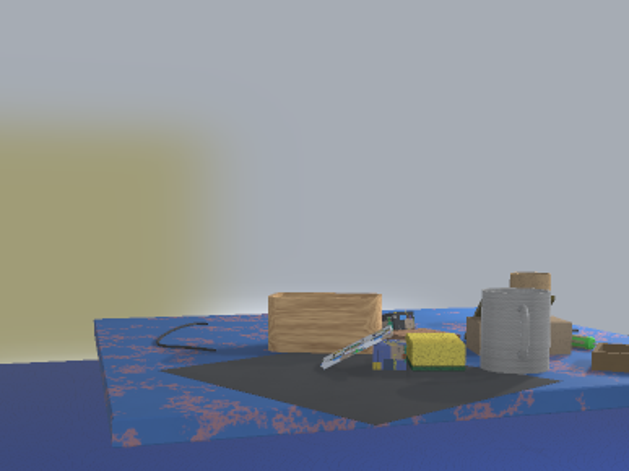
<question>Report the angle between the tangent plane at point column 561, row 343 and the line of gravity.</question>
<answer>0°</answer>
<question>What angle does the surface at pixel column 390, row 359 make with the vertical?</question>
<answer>0°</answer>
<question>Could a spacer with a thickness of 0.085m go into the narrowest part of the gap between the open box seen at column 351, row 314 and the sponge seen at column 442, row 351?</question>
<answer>no</answer>
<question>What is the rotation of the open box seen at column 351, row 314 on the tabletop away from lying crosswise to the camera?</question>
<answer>9°</answer>
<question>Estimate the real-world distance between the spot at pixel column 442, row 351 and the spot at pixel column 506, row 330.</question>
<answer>0.087m</answer>
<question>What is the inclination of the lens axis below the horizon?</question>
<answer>1°</answer>
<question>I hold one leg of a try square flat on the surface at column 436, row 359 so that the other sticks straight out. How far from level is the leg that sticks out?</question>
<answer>1°</answer>
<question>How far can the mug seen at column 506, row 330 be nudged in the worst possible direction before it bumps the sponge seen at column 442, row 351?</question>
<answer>0.024m</answer>
